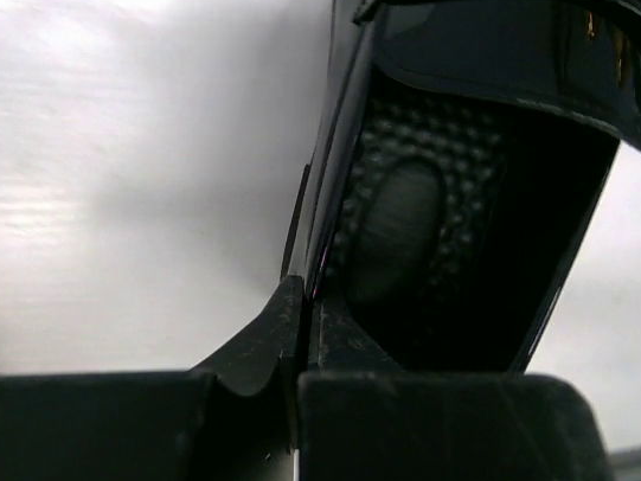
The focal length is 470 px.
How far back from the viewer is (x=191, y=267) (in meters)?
0.209

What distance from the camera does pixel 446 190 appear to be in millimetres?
187

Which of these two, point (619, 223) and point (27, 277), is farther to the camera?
point (619, 223)

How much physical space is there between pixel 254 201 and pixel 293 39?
0.069 metres

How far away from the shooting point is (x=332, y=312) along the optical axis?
0.362 ft

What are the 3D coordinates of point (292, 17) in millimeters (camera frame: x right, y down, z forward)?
(-11, -87, 180)

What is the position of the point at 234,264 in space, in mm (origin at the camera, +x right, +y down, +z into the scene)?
(-40, 11, 214)

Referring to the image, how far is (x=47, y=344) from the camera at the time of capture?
0.205 metres

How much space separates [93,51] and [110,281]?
9.3 centimetres

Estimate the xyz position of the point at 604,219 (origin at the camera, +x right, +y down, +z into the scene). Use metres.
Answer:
(0.166, -0.012, 0.265)

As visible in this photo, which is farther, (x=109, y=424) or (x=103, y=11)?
(x=103, y=11)

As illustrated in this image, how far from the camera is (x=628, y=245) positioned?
0.279 meters

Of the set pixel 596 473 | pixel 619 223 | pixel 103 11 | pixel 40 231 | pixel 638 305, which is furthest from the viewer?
pixel 638 305

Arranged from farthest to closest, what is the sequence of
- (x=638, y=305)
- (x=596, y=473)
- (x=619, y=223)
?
(x=638, y=305) → (x=619, y=223) → (x=596, y=473)

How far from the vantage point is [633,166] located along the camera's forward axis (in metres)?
0.256

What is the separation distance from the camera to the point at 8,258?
186mm

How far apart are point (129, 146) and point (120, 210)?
0.088 ft

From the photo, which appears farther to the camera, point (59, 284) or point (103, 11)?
point (59, 284)

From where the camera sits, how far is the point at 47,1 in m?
0.158

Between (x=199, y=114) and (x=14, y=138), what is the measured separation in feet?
0.220

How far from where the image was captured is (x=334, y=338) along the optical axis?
9.4cm

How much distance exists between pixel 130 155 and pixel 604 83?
0.531 feet

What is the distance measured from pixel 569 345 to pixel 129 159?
0.284 m
